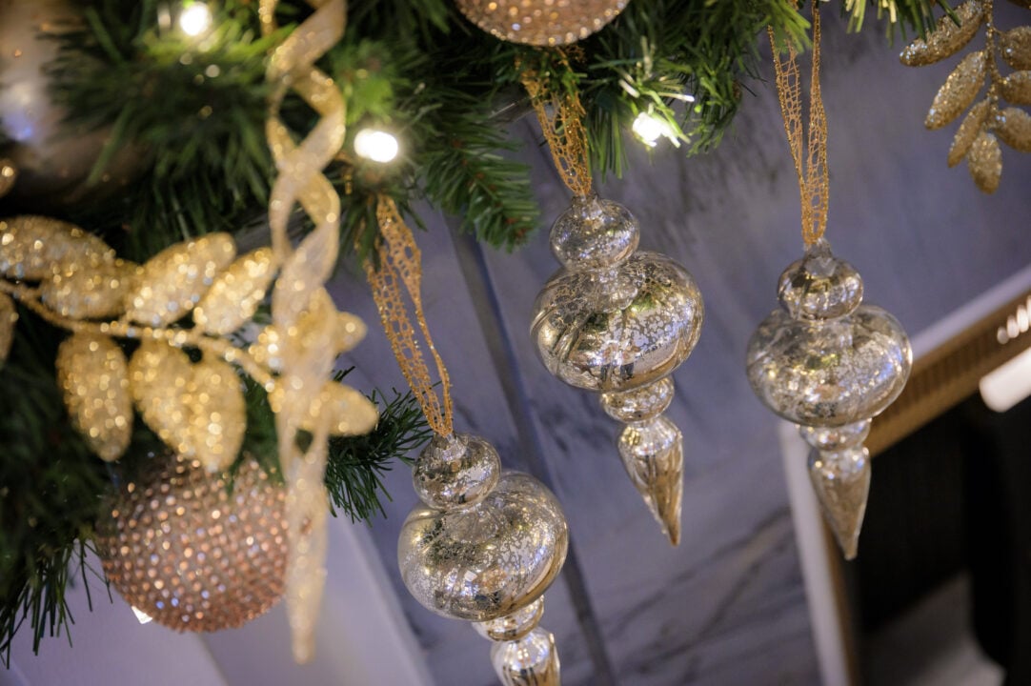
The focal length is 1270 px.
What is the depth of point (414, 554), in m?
0.53
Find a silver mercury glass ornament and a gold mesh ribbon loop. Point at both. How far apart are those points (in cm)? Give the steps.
Silver mercury glass ornament: at (620, 337), depth ≈ 52.3 cm
Gold mesh ribbon loop: at (398, 316), depth ≈ 51.0 cm
Offset across the image ≈ 9.1 cm
Depth offset = 52.3 - 51.0 = 1.3 cm
Straight-line distance = √(offset across the image² + depth offset²) = √(9.1² + 1.3²) = 9.2 cm
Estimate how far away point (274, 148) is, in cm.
39.4
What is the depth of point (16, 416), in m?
0.40
